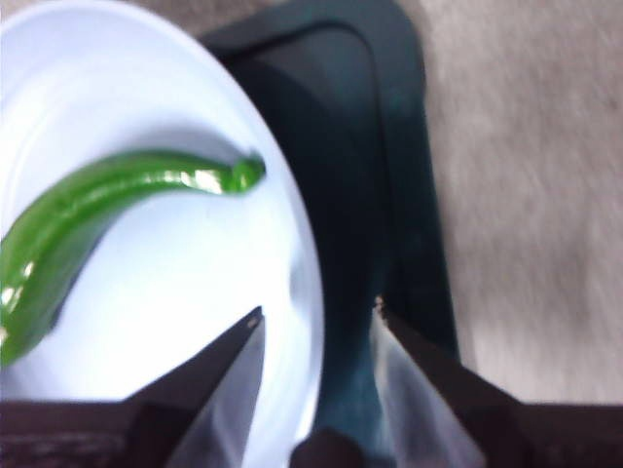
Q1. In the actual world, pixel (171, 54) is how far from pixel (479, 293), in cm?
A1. 12.1

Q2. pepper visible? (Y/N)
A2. Y

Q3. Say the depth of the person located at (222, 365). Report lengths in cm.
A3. person not visible

